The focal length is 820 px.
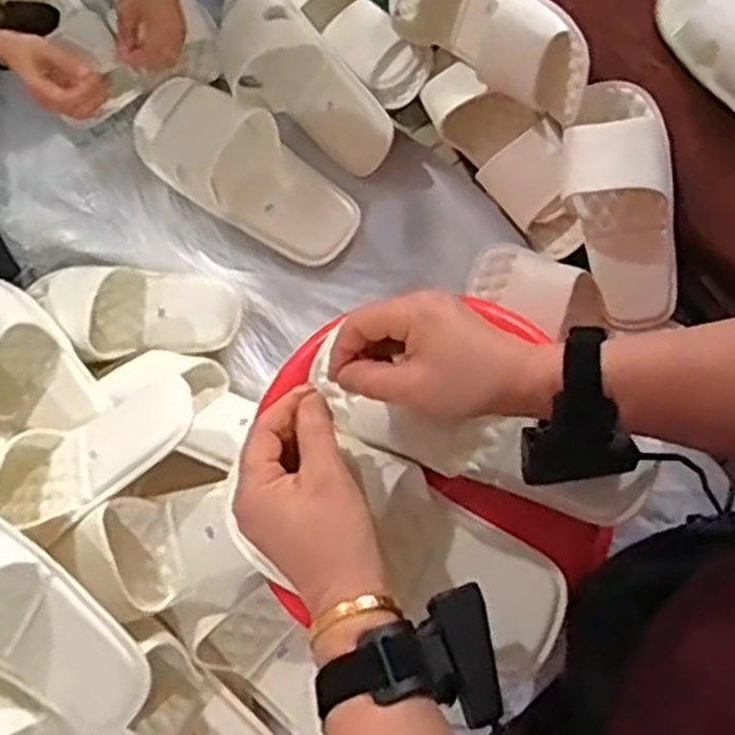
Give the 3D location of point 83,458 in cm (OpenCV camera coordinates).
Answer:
(-23.1, 7.1, 75.8)

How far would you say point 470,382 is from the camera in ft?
1.523

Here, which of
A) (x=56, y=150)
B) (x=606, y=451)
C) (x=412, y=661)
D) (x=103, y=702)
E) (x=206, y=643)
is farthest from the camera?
(x=56, y=150)

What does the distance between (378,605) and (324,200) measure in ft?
1.723

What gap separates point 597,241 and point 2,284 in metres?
0.584

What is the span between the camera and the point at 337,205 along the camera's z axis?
0.881 m

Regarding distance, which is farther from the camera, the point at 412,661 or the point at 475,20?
the point at 475,20

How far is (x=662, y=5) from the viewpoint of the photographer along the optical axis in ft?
2.526

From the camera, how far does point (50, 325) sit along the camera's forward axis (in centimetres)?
84.9

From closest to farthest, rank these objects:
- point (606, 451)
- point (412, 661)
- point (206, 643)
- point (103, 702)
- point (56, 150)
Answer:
1. point (412, 661)
2. point (606, 451)
3. point (103, 702)
4. point (206, 643)
5. point (56, 150)

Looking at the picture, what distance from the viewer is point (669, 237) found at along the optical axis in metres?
0.741

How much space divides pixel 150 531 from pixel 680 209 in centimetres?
55.2

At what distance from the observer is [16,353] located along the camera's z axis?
33.59 inches

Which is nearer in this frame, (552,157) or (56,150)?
(552,157)

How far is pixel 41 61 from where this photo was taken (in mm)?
887

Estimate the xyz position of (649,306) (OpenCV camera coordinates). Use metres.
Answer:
(0.275, -0.059, 0.770)

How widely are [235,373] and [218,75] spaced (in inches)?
13.59

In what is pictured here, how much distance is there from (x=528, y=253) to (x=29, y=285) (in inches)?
20.25

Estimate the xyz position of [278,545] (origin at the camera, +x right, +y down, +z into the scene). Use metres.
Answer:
(-0.044, 0.093, 0.473)

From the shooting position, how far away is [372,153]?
874 millimetres

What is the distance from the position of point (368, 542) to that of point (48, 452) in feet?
1.362

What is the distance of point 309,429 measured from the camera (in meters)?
0.498

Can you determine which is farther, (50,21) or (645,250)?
(50,21)
